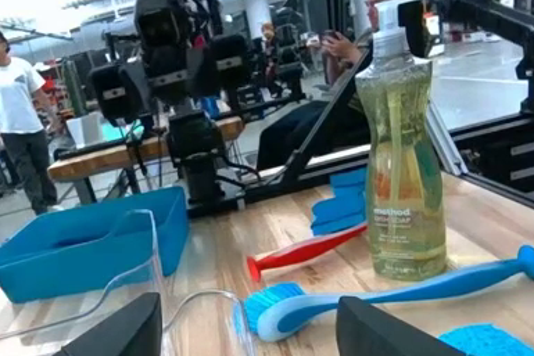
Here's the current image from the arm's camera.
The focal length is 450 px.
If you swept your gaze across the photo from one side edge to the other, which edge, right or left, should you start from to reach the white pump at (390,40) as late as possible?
Left
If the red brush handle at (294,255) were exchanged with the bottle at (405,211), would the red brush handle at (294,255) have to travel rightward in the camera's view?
Yes
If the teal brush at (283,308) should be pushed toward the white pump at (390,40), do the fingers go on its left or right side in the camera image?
Left
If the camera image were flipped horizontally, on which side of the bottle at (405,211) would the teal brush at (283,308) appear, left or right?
Right
